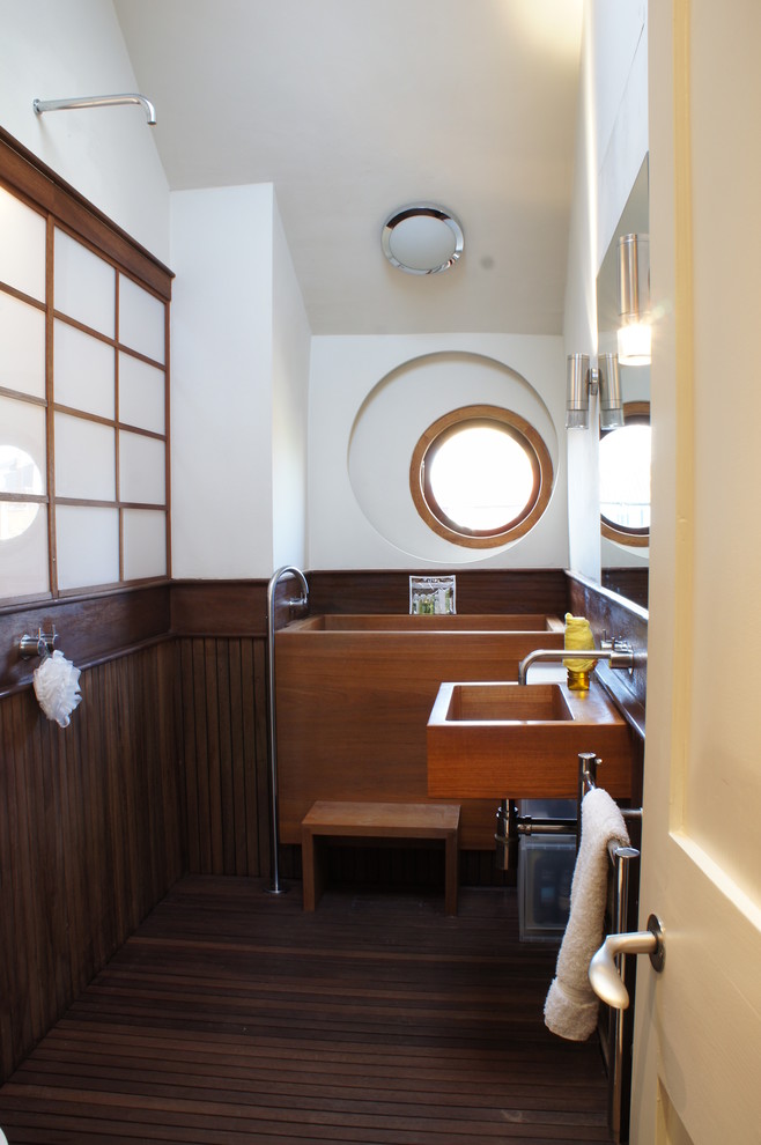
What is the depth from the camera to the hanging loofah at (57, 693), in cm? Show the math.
Opposite edges: (60, 651), (60, 727)
Real size parallel to the image plane ≈ 19.3 cm
Size in pixels = 727 - 651 = 76 px
Focal length ≈ 880 px
Distance from the camera = focal length × real size / size in pixels = 880 × 19.3 / 76 = 223.5 cm
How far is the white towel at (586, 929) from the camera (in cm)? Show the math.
Opposite edges: (608, 795), (565, 1040)
Real size parallel to the image plane ≈ 38.9 cm
Size in pixels = √((608 - 565)² + (1040 - 795)²) = 249 px
Distance from the camera = focal length × real size / size in pixels = 880 × 38.9 / 249 = 137.5 cm
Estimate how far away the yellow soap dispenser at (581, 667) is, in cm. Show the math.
Opposite edges: (581, 617), (578, 690)
Real size parallel to the image plane ≈ 19.5 cm
Size in pixels = √((581 - 578)² + (690 - 617)²) = 73 px
Distance from the camera = focal length × real size / size in pixels = 880 × 19.5 / 73 = 235.1 cm
